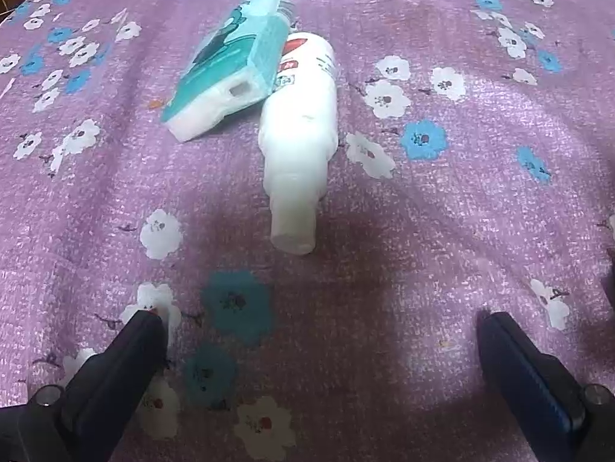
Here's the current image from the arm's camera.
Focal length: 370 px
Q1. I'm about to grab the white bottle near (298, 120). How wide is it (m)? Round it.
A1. 0.03 m

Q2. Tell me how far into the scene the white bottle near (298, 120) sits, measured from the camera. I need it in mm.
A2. 130 mm

